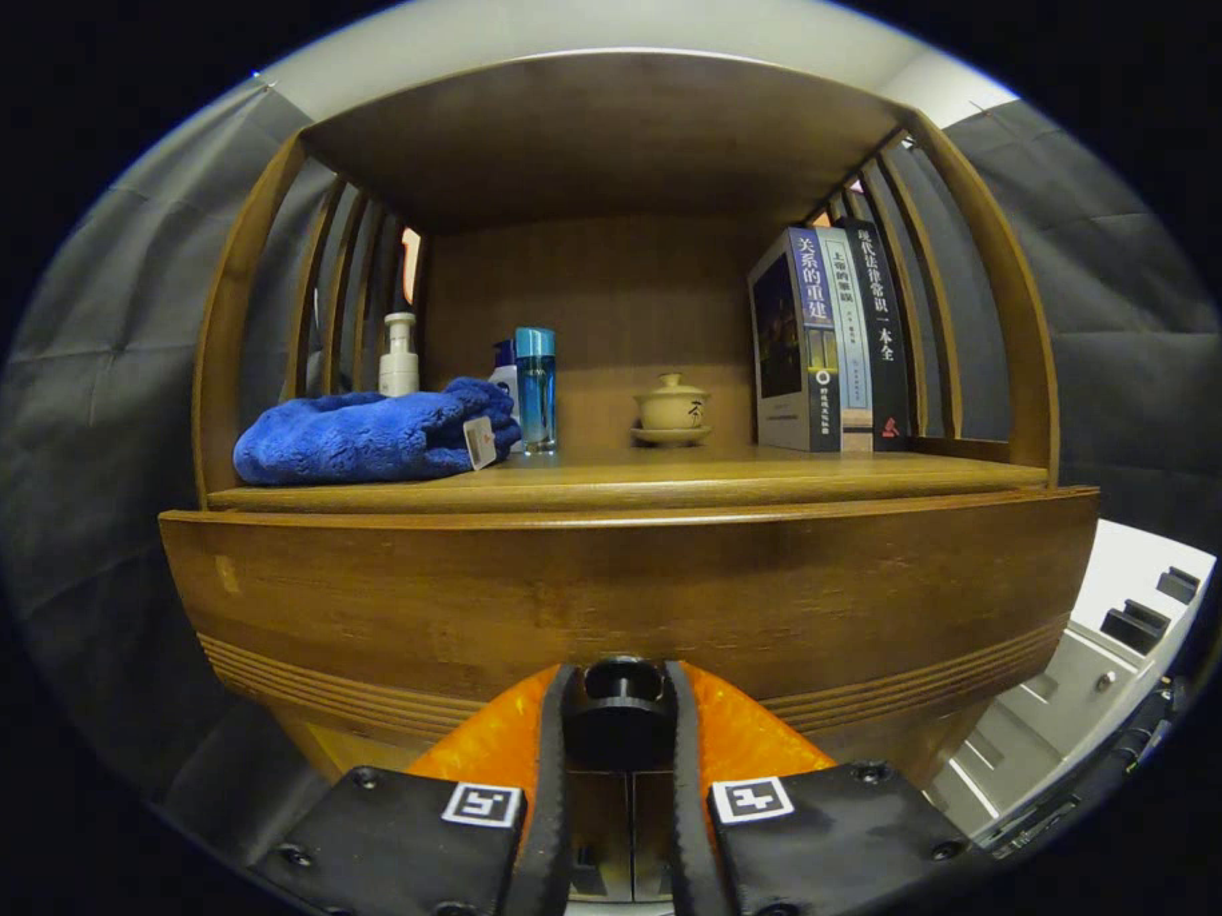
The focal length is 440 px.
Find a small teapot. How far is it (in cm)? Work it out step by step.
Pixel: (671, 405)
Endpoints: (636, 401), (707, 401)
Apparent size = 707 - 636 = 71 px
Actual size: about 7.6 cm
Depth = focal length * actual size / apparent size = 440 * 7.6 / 71 = 47.1 cm
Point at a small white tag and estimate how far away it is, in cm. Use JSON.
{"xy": [481, 438], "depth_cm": 28.3}
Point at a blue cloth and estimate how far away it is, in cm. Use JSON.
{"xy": [338, 438], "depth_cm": 20.6}
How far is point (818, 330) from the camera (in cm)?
33.2
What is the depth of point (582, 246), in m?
0.497
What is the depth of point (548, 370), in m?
0.424
